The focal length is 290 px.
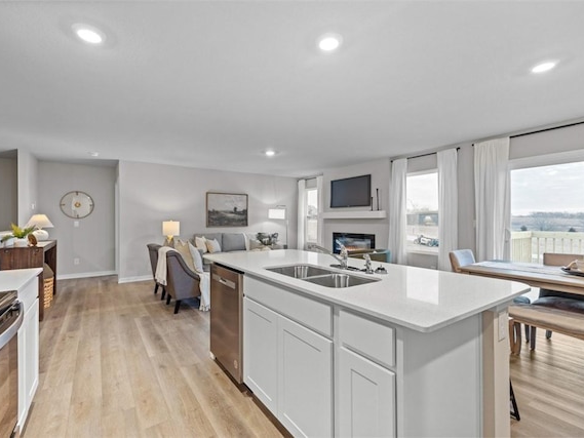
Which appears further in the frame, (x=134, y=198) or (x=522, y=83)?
(x=134, y=198)

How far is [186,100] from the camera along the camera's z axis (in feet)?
9.14

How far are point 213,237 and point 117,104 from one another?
154 inches

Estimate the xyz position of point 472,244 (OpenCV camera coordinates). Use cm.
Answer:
(269, 38, 449)

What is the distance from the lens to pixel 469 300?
4.24 ft

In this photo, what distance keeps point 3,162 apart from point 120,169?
87.5 inches

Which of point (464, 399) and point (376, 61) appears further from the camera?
point (376, 61)

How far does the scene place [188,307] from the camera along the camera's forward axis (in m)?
4.10

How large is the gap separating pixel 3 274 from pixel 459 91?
3.75m

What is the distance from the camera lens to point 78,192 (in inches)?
234

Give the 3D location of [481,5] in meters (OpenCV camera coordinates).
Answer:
(1.02, -1.15, 1.62)

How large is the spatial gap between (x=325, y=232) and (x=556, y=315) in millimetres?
4997

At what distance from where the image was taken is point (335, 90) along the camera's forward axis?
2.63 meters

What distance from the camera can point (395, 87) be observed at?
2.59 meters

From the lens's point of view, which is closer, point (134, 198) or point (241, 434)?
point (241, 434)

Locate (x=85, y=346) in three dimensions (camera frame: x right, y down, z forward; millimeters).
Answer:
(-1990, 1225, 2769)

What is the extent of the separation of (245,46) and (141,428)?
247 cm

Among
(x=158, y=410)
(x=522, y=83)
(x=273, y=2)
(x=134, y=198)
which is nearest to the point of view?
(x=273, y=2)

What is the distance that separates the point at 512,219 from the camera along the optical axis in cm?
410

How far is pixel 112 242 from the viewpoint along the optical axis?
6289 millimetres

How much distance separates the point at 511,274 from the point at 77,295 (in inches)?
224

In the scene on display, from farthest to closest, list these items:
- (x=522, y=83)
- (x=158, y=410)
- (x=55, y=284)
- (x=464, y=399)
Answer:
(x=55, y=284) → (x=522, y=83) → (x=158, y=410) → (x=464, y=399)

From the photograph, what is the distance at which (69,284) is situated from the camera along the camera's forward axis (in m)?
5.34
